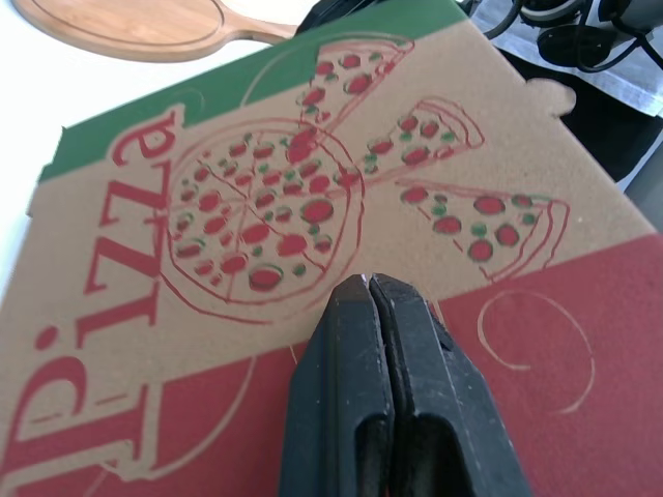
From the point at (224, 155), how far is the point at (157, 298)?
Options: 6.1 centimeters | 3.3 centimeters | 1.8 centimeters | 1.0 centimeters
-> 6.1 centimeters
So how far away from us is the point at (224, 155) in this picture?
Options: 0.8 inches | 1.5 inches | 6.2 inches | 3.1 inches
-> 6.2 inches
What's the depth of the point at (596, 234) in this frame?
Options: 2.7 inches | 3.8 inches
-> 3.8 inches
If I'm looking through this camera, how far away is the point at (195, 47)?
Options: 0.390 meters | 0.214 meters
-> 0.390 meters
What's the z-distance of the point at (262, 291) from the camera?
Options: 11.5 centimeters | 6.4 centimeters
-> 11.5 centimeters
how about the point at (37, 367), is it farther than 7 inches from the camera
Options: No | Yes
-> No
